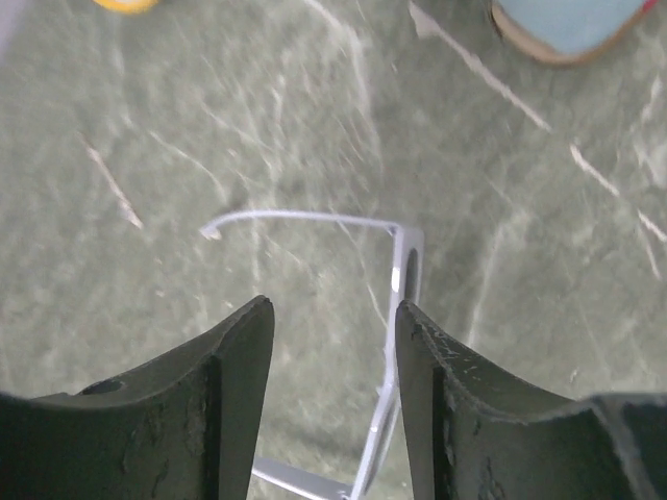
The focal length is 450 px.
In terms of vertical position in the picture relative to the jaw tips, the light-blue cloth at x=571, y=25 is further up.
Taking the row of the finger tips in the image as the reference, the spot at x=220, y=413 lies below it.
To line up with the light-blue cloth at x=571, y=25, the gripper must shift right.
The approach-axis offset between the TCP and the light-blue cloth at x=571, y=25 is 11.9 cm.
